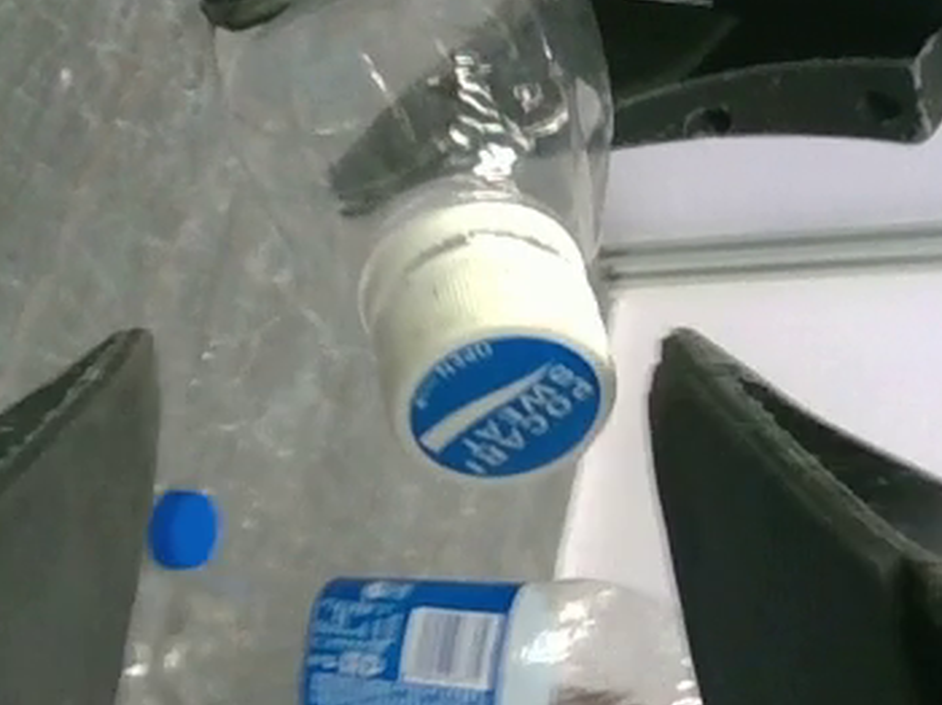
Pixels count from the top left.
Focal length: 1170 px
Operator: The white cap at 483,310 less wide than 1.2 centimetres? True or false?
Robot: False.
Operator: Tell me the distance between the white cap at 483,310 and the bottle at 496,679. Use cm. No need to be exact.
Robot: Roughly 28 centimetres in a straight line.
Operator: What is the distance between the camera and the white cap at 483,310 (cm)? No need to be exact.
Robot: Close to 14 centimetres.
